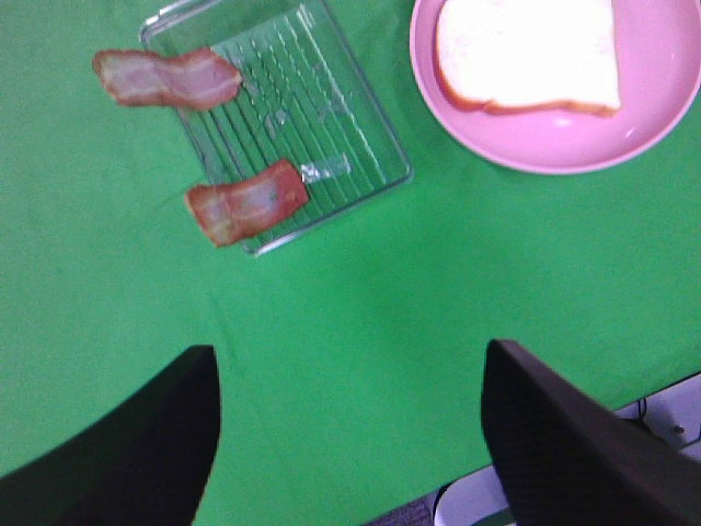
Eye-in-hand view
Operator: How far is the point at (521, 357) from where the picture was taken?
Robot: It's about 10.7 centimeters away.
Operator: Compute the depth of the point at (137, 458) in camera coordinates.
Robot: Estimated at 7.7 centimeters.
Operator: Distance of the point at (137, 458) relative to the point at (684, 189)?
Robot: Best guess: 43.7 centimeters.
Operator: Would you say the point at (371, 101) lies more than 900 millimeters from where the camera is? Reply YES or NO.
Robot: NO
